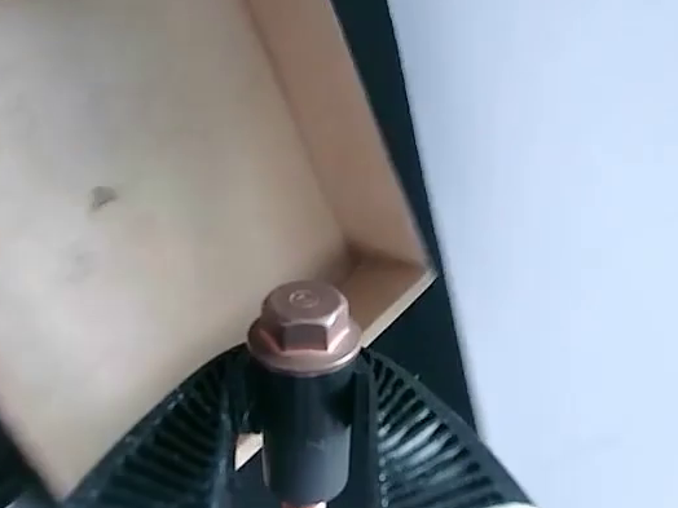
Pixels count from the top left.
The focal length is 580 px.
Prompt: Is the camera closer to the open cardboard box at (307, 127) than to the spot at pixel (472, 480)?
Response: No

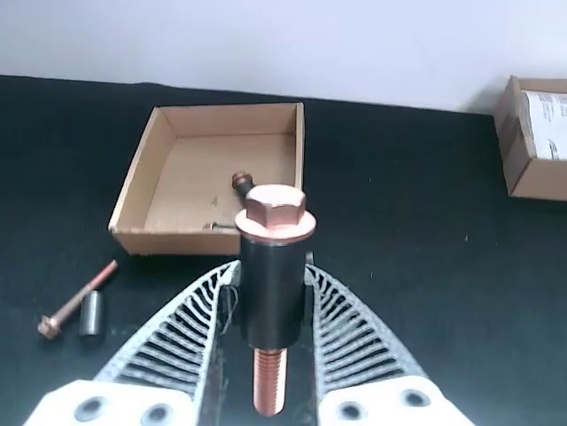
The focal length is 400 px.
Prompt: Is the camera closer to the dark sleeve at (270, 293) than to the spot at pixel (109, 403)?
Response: No

